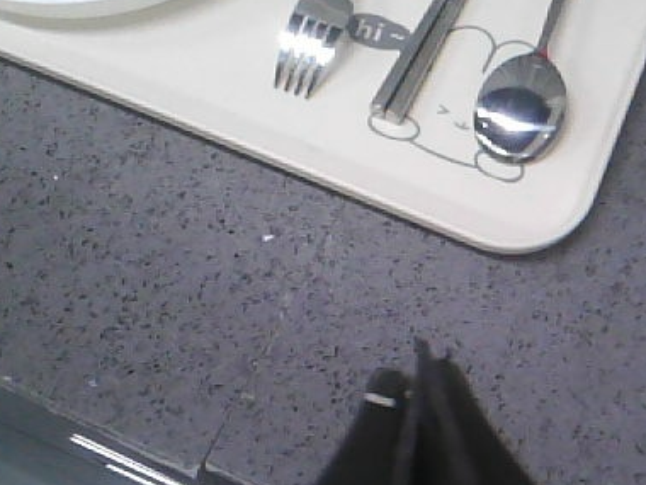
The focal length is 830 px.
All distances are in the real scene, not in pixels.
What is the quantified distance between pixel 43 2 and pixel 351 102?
0.134 m

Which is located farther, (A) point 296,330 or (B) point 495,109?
(B) point 495,109

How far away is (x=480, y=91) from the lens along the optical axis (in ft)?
1.112

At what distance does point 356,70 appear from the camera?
1.175ft

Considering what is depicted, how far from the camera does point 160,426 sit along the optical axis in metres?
0.295

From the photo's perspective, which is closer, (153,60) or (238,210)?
(238,210)

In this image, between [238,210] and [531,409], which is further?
[238,210]

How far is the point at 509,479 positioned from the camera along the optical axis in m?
0.083

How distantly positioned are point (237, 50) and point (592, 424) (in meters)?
0.212

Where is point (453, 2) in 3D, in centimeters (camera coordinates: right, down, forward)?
(5.9, -10.8, 37.1)

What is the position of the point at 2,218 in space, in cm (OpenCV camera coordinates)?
(-12.2, -1.0, 33.6)

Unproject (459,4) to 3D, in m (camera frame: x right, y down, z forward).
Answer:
(0.062, -0.108, 0.370)

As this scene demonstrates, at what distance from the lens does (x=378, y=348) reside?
302 mm

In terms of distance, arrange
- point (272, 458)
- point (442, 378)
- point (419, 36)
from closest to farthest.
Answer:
1. point (442, 378)
2. point (272, 458)
3. point (419, 36)

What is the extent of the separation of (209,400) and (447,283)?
0.095m

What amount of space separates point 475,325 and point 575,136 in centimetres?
9.4

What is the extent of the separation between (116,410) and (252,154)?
10.7cm

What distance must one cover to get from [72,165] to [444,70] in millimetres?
158

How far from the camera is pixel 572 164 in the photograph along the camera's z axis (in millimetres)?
330

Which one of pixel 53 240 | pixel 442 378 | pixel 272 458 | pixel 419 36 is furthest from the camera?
pixel 419 36

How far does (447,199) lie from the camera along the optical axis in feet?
1.068

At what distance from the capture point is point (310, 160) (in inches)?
13.25

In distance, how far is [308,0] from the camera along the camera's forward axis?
36.5cm
